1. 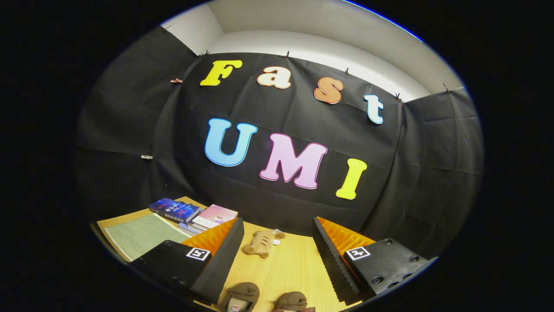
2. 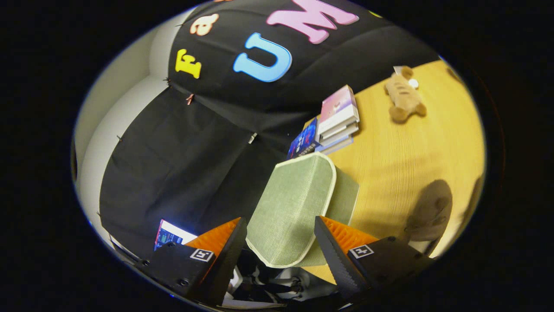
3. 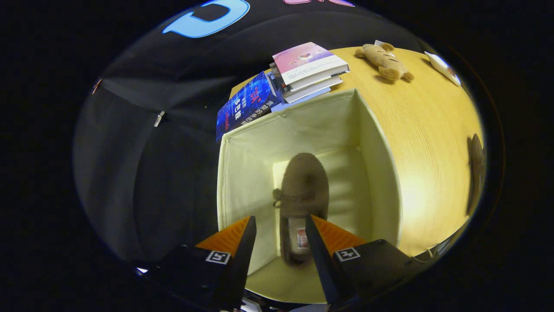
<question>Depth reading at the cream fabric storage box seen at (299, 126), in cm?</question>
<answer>19.6</answer>
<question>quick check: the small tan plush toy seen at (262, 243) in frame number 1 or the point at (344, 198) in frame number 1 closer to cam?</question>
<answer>small tan plush toy seen at (262, 243) in frame number 1</answer>
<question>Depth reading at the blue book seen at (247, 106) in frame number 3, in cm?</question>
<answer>38.9</answer>
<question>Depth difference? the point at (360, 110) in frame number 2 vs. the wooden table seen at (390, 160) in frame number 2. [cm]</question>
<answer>21.6</answer>
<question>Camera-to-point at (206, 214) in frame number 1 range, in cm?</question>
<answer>59.5</answer>
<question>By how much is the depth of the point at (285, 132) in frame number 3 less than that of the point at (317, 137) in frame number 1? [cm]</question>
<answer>63.4</answer>
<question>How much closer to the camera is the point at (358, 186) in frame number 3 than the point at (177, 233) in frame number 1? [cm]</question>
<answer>8.1</answer>
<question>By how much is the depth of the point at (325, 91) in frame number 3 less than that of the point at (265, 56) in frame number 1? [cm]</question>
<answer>53.0</answer>
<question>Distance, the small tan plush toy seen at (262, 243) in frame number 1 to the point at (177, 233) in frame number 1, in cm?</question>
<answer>36.3</answer>
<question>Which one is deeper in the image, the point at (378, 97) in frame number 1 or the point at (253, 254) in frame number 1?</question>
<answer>point at (378, 97) in frame number 1</answer>
